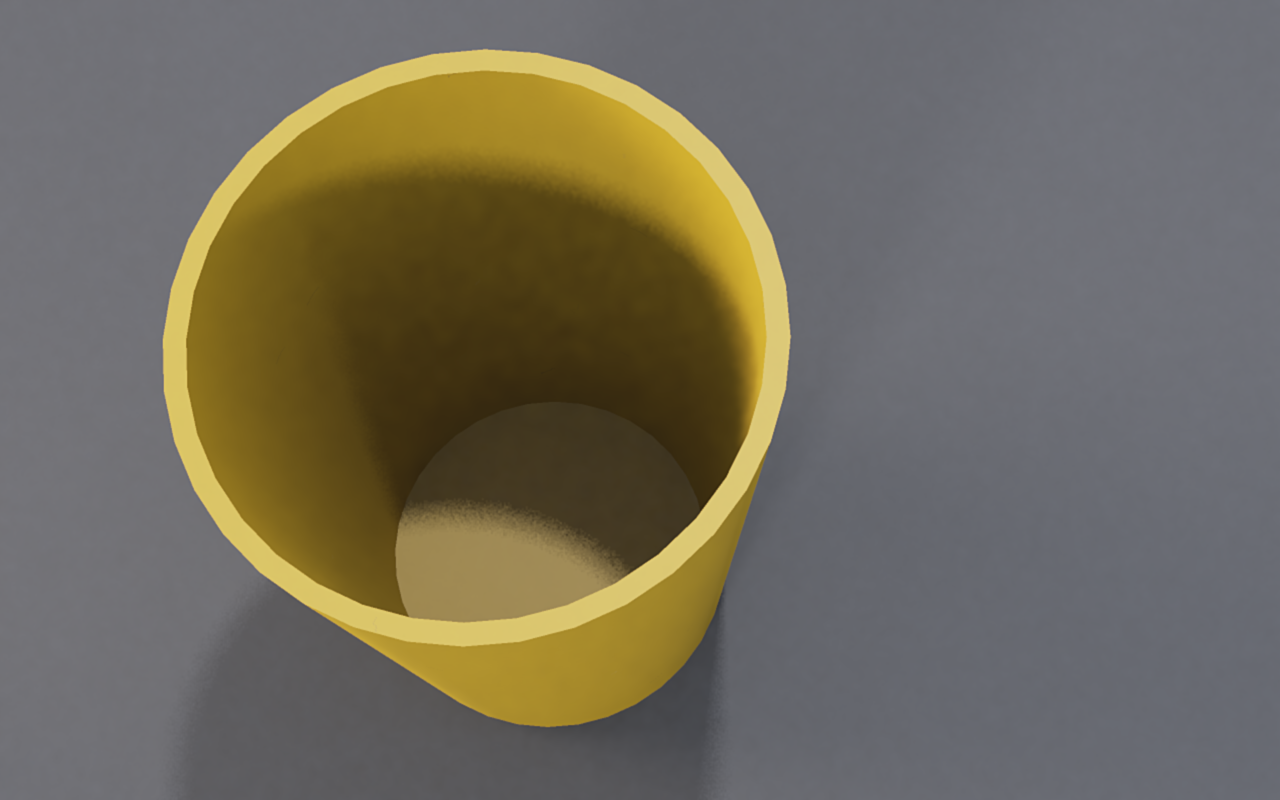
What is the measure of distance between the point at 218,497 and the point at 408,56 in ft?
0.510

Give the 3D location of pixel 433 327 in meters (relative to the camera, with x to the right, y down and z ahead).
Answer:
(-0.032, -0.011, 0.446)

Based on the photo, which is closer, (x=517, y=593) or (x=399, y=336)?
(x=399, y=336)

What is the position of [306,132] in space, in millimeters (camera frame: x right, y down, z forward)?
(-44, -35, 384)

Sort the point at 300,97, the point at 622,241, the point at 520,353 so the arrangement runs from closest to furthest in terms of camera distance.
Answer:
the point at 622,241
the point at 520,353
the point at 300,97

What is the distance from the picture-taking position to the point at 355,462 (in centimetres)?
44.9

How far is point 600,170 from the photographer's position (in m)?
0.402

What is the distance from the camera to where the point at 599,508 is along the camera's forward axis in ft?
1.555

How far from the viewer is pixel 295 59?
50.7 centimetres

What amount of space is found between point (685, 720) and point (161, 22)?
15.5 centimetres

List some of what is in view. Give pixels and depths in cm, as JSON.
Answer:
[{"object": "cup", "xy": [486, 374], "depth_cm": 46.7}]

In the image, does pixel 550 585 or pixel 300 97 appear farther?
pixel 300 97

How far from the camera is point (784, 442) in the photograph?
0.480 meters

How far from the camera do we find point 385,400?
0.451m

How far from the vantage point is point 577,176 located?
1.334ft

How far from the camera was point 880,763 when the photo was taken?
46.2 centimetres

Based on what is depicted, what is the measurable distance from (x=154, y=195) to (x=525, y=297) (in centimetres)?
8.8

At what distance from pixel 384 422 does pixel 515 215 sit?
2.00 inches
